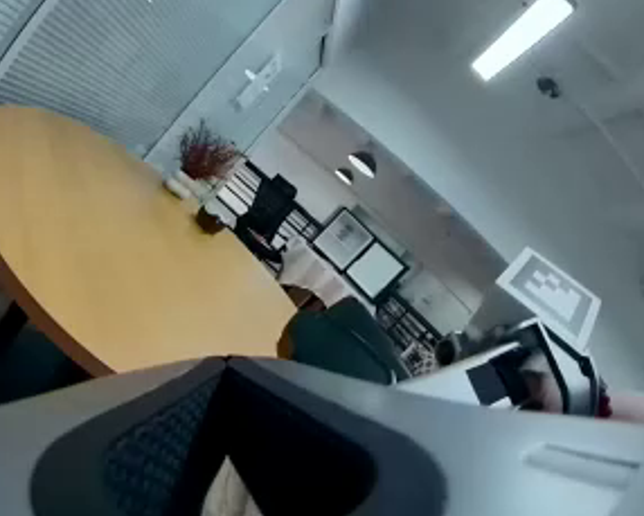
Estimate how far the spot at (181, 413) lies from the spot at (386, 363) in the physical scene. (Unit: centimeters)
The distance is about 11.7 cm.
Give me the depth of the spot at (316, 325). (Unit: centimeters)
18.7 cm, roughly.
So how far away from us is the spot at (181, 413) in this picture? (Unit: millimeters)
I'd say 83 mm.
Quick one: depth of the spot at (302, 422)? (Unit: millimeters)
Close to 81 mm.
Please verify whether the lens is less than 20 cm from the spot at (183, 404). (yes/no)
yes
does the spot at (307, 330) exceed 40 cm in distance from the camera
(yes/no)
no
